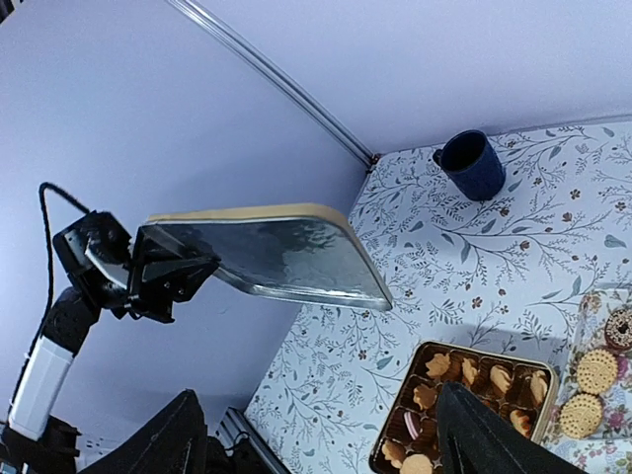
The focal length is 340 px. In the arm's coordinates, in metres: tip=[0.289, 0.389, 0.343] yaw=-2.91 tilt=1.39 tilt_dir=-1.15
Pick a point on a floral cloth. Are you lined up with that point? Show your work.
Floral cloth: pixel (492, 276)
Spot straight below the gripper: (549, 450)
Gap right in the picture: about 0.011 m, after correcting for the viewing angle (in raw pixels, the point is left of the landing spot)
Gap up in the picture: about 0.248 m
Picture right, in the arm's axes = (cos(yaw), sin(yaw)) = (cos(-2.91), sin(-2.91)) = (-0.973, -0.230)
Picture up, in the arm's axes = (-sin(yaw), cos(yaw)) = (0.230, -0.973)
Move = gap right * picture right + gap up * picture up = 0.011 * (-0.973, -0.230) + 0.248 * (0.230, -0.973) = (0.046, -0.244) m
Goal = tip + move = (0.289, 0.389) + (0.046, -0.244) = (0.335, 0.145) m
Length of the move = sqrt(0.046^2 + (-0.244)^2) = 0.248 m
Lined up (within 0.02 m)? 0.248 >= 0.02, so no
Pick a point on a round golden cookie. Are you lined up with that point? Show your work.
Round golden cookie: pixel (597, 367)
Spot straight below the gripper: (549, 450)
Gap right in the picture: about 0.081 m
Gap up in the picture: about 0.057 m
Picture right, in the arm's axes = (cos(yaw), sin(yaw)) = (cos(-2.91), sin(-2.91)) = (-0.973, -0.230)
Picture up, in the arm's axes = (-sin(yaw), cos(yaw)) = (0.230, -0.973)
Move = gap right * picture right + gap up * picture up = 0.081 * (-0.973, -0.230) + 0.057 * (0.230, -0.973) = (-0.066, -0.074) m
Goal = tip + move = (0.289, 0.389) + (-0.066, -0.074) = (0.223, 0.315) m
Length of the move = sqrt((-0.066)^2 + (-0.074)^2) = 0.099 m
Lined up (within 0.02 m)? 0.099 >= 0.02, so no
